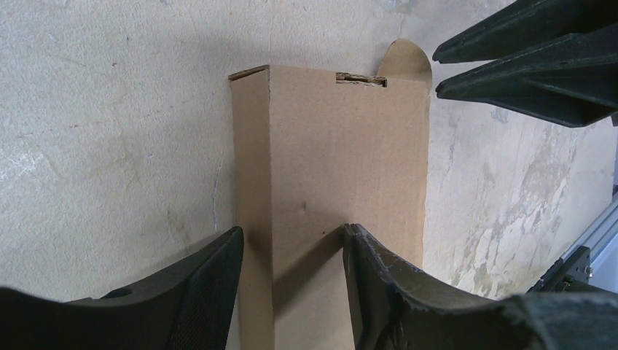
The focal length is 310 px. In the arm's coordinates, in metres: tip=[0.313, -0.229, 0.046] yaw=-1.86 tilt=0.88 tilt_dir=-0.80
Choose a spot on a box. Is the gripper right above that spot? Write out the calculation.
Box: at (331, 127)
Where the gripper would land: (297, 229)
Offset right in the picture ≈ 0.008 m
Offset up in the picture ≈ 0.047 m
Picture right, in the arm's axes = (cos(yaw), sin(yaw)) = (cos(-1.86), sin(-1.86)) = (-0.285, -0.958)
Picture up, in the arm's axes = (-sin(yaw), cos(yaw)) = (0.958, -0.285)
Move = offset right · picture right + offset up · picture up = 0.008 · (-0.285, -0.958) + 0.047 · (0.958, -0.285) = (0.043, -0.021) m
Target = tip + move = (0.313, -0.229) + (0.043, -0.021) = (0.356, -0.250) m
Length of the move = √(0.043² + (-0.021)²) = 0.048 m
Lined up (within 0.02 m)? 0.048 ≥ 0.02, so no
